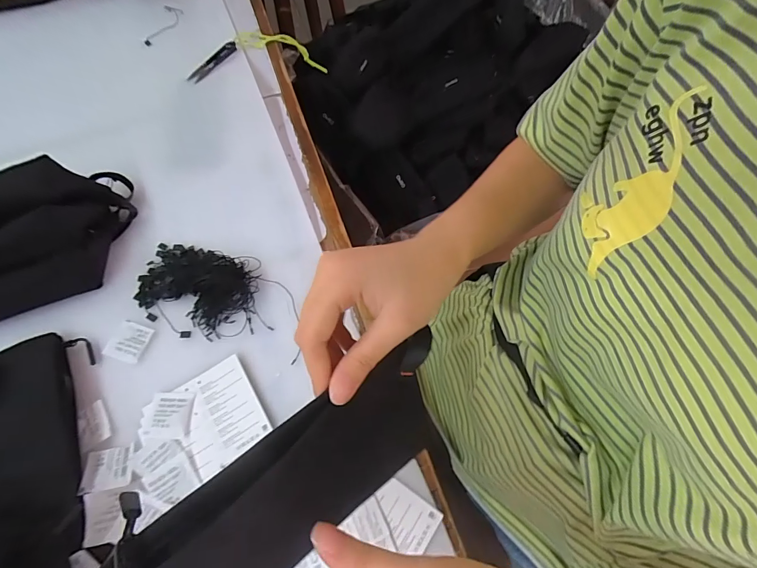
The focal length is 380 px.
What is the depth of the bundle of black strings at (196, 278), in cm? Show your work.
Endpoints: (137, 278), (256, 313)
Physical size ~ 13.3 cm
Size in the image = sqrt((256 - 137)**2 + (313 - 278)**2) = 124 px
Distance = focal length * physical size / size in the image = 380 * 13.3 / 124 = 40.8 cm
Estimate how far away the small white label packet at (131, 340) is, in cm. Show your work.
Endpoints: (138, 323), (118, 360)
Physical size ~ 4.4 cm
Size in the image = sqrt((138 - 118)**2 + (360 - 323)**2) = 42 px
Distance = focal length * physical size / size in the image = 380 * 4.4 / 42 = 39.8 cm
